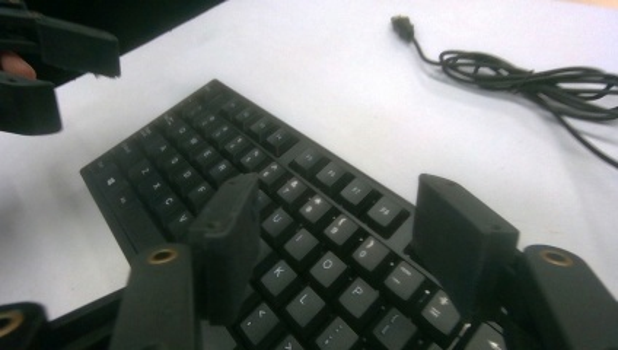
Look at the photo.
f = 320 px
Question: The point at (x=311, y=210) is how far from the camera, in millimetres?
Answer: 168

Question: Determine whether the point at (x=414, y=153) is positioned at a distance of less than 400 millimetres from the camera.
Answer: Yes.

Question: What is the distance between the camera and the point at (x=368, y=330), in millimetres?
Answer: 130

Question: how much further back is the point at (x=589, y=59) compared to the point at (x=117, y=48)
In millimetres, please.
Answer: 47

